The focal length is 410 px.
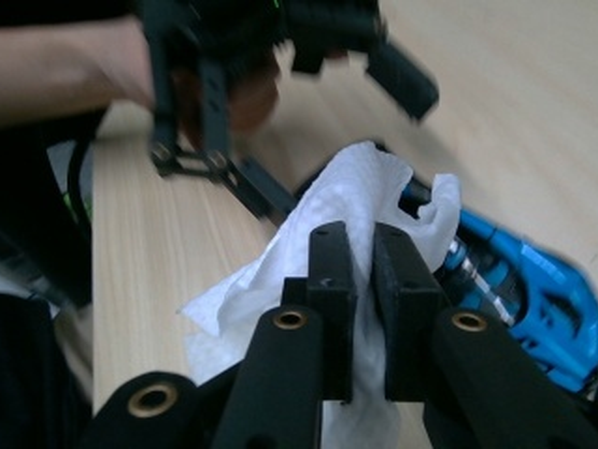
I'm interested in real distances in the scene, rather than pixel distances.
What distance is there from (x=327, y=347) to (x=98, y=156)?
31.9 centimetres

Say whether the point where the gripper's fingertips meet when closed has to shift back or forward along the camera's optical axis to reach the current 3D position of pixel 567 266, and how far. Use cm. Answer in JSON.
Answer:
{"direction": "forward", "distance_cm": 4.8}

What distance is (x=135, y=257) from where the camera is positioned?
25.6 cm

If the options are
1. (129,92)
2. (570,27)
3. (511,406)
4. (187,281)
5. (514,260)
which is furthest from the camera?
(570,27)

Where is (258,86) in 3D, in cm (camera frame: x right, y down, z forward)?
(-2.1, -7.1, 21.1)

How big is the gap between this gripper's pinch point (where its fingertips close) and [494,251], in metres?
0.096

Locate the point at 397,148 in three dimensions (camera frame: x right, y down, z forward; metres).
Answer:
(0.063, -0.048, 0.257)

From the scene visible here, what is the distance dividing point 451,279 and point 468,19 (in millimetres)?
254

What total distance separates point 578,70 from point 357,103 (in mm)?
146

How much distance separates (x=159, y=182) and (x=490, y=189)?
0.716ft

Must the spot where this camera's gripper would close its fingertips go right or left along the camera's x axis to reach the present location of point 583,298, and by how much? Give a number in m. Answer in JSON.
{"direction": "right", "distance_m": 0.099}

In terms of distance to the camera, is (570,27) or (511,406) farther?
(570,27)

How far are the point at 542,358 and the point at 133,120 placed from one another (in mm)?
339

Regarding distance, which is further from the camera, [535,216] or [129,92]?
[129,92]

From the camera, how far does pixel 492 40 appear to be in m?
0.300

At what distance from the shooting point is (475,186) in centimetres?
22.5

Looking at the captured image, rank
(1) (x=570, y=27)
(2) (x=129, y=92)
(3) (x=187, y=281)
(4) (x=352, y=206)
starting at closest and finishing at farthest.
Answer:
(4) (x=352, y=206) → (3) (x=187, y=281) → (2) (x=129, y=92) → (1) (x=570, y=27)

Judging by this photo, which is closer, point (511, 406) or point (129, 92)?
point (511, 406)

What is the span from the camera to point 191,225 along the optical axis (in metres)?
0.261

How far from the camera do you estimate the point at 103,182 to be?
310mm

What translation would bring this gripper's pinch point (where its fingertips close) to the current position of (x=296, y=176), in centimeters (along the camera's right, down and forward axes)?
(-1.5, -3.7, 15.3)

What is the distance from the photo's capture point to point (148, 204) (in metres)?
0.282

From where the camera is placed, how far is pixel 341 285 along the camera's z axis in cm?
7.0

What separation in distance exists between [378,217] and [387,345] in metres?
0.036

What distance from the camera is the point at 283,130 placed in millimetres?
296

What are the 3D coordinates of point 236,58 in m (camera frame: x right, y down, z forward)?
(-0.029, -0.076, 0.188)

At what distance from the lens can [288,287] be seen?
8.2cm
